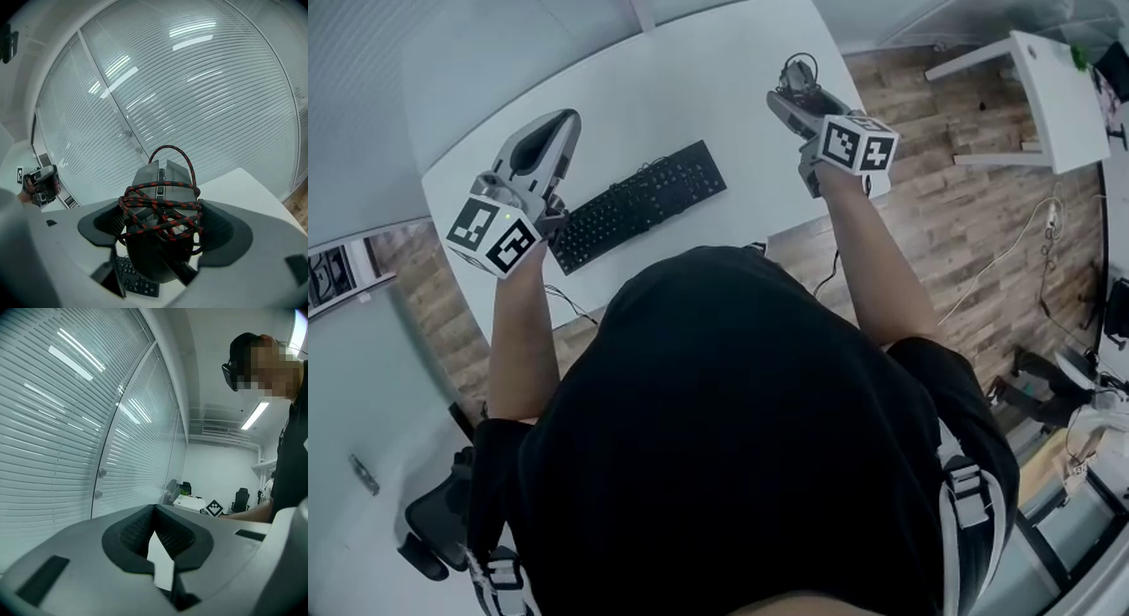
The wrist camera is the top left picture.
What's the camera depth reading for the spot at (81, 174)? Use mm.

694 mm

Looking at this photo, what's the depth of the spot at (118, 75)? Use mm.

400 mm

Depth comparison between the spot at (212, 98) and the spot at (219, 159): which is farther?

the spot at (219, 159)

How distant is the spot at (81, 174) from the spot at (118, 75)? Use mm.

816 mm

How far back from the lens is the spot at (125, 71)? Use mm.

388 mm

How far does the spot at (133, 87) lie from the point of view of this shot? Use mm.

407 mm

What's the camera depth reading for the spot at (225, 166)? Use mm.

408 mm

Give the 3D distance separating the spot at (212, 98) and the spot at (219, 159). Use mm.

317 mm

